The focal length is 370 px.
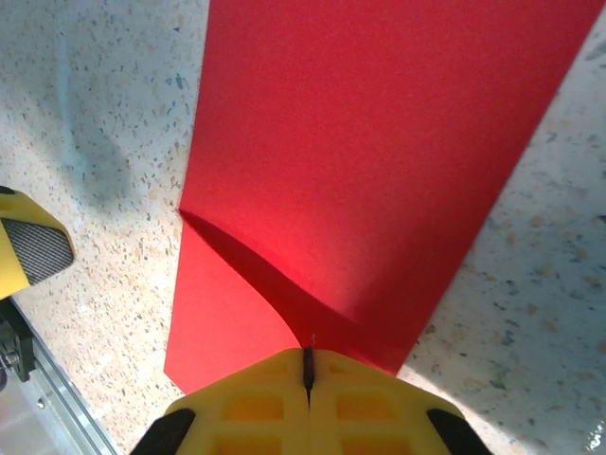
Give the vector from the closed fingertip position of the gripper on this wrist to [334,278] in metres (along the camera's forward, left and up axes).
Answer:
(0.011, -0.007, 0.021)

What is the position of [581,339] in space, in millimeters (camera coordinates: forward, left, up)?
(72, -54, -21)

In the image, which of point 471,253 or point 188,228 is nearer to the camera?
point 471,253

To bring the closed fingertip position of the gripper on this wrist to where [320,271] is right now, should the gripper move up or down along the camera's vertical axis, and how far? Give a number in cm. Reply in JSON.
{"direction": "up", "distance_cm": 2.3}

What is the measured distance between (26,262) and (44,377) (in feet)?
0.849

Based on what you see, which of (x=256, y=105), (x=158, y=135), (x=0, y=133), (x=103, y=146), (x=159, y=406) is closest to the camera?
(x=256, y=105)

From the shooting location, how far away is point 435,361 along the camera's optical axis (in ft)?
0.303

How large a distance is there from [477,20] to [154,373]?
202 mm

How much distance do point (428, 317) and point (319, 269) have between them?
0.107 feet

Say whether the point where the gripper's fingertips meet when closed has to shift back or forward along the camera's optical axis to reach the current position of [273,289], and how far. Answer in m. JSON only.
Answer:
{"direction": "forward", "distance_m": 0.028}

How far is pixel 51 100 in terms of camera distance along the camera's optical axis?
190 millimetres

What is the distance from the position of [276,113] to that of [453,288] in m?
0.065

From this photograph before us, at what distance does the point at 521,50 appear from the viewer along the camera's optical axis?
6.7 cm

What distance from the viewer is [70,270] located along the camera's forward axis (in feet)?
0.759

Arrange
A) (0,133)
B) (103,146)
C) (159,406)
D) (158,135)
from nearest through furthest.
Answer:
(158,135), (103,146), (159,406), (0,133)

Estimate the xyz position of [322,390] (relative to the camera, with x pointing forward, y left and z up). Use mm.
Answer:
(70, -3, -30)

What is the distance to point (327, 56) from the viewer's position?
0.090 meters

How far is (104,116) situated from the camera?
0.162 metres

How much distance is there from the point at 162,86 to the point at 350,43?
3.06 inches

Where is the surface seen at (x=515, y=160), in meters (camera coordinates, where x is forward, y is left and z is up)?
(0.071, -0.041, 0.014)

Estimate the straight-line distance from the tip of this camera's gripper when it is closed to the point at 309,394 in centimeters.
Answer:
2.6

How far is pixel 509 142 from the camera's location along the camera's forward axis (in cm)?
7.1

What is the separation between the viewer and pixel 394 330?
96mm

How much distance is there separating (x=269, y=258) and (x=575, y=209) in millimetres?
81

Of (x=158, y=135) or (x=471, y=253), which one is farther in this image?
(x=158, y=135)

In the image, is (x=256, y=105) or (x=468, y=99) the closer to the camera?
(x=468, y=99)

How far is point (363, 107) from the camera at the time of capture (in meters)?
0.088
